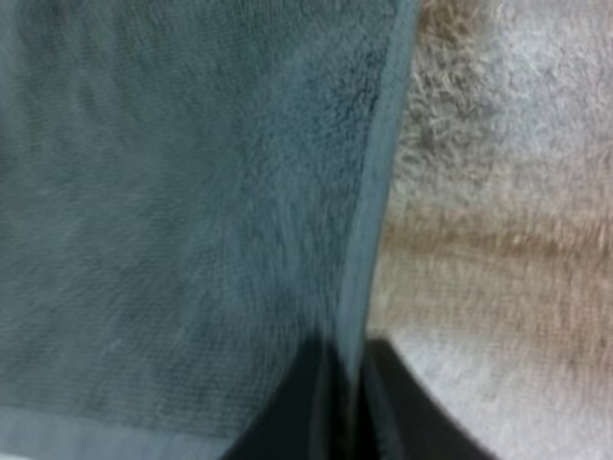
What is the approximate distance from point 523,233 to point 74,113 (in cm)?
14.0

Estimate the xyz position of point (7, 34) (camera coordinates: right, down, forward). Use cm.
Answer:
(-8.9, -6.0, 17.1)

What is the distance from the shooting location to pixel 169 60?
0.165 meters

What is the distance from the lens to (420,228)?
0.632ft

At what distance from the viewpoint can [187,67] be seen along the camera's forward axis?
164 millimetres

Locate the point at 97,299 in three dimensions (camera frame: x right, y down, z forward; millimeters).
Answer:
(-58, 16, 158)

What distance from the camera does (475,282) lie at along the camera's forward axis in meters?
0.189

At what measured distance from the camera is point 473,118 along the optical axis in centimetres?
18.1

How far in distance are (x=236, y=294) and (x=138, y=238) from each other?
38 mm

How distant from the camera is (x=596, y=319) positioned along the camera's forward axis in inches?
7.01

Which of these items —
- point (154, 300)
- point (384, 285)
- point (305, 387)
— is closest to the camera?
point (305, 387)

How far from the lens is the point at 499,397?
192 mm

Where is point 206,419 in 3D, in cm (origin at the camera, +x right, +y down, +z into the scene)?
(-2.5, 4.2, 13.6)

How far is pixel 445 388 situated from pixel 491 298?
0.036 metres

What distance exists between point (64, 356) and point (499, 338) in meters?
0.131

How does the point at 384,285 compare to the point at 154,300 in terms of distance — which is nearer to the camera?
the point at 154,300

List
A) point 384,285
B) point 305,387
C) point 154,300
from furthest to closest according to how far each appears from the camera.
point 384,285, point 154,300, point 305,387

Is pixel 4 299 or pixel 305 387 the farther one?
pixel 4 299

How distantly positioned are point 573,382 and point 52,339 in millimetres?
155

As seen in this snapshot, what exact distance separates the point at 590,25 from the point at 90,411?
0.173m

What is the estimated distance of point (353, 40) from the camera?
0.451 feet

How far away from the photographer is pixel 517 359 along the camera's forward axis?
0.188 m
